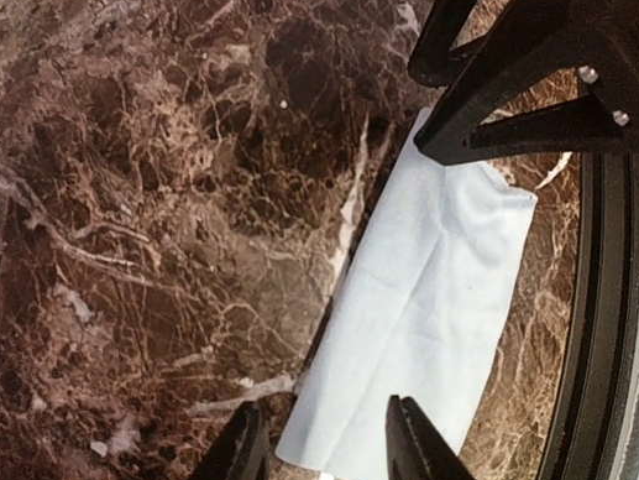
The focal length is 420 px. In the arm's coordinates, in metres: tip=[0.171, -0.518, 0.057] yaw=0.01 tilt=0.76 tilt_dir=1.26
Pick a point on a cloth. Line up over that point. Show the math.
Cloth: pixel (415, 325)
Going straight down, the gripper lands at: (293, 391)
Error right in the picture ≈ 0.044 m
Error up in the picture ≈ 0.021 m
Picture right, in the arm's axes = (cos(yaw), sin(yaw)) = (cos(0.01), sin(0.01)) = (1.000, 0.010)
Picture up, in the arm's axes = (-sin(yaw), cos(yaw)) = (-0.010, 1.000)
Move = error right × picture right + error up × picture up = 0.044 × (1.000, 0.010) + 0.021 × (-0.010, 1.000) = (0.044, 0.021) m
Goal = tip + move = (0.171, -0.518) + (0.044, 0.021) = (0.215, -0.497) m
Length of the move = √(0.044² + 0.021²) = 0.049 m
Already lined up (within 0.02 m)? 0.049 ≥ 0.02, so no
